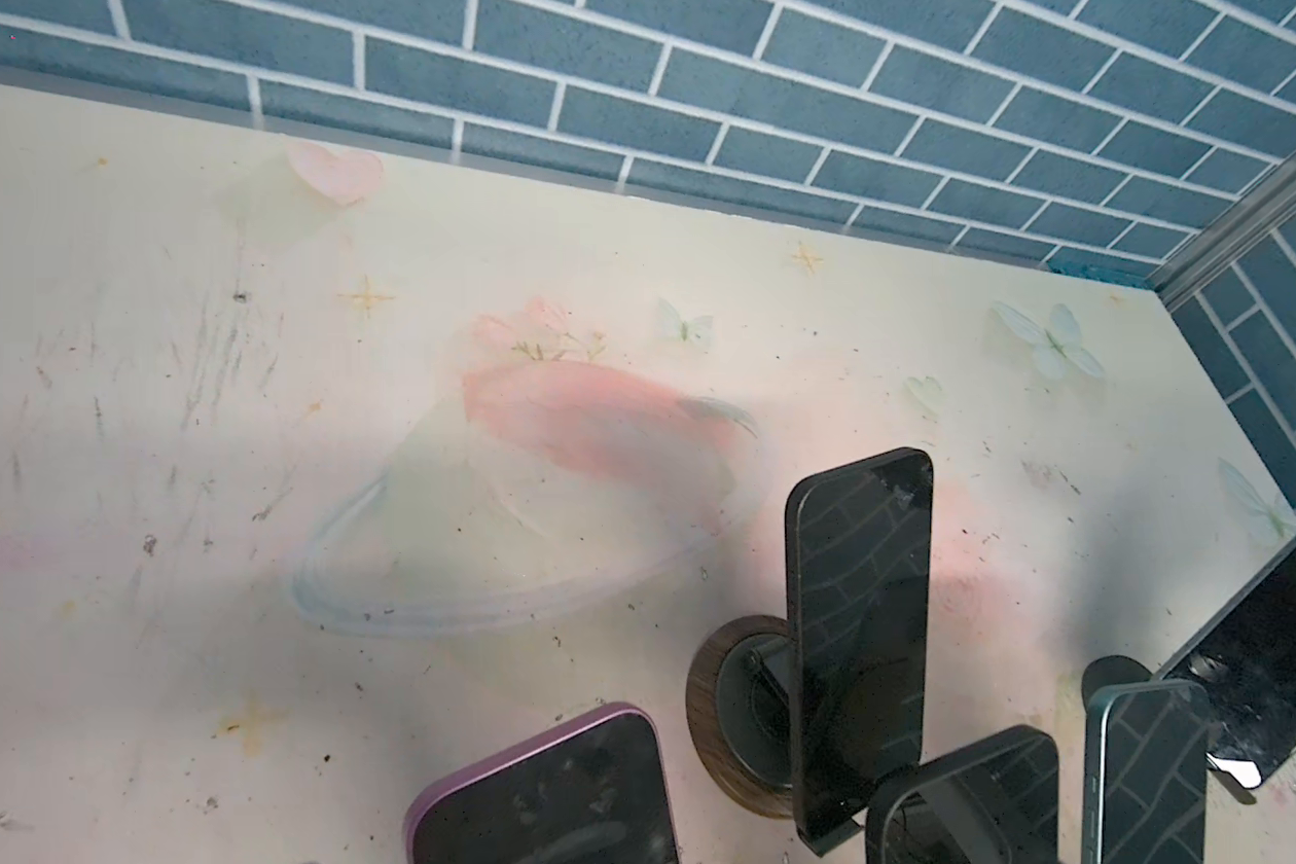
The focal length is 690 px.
If you nudge a selection box from the purple-edged phone located at 540,838 to the black phone located at 862,508 on this image using arrow keys, do you press left or right? right
Shove the black phone located at 862,508 toward the purple-edged phone located at 540,838: does it go left or right in this picture? left
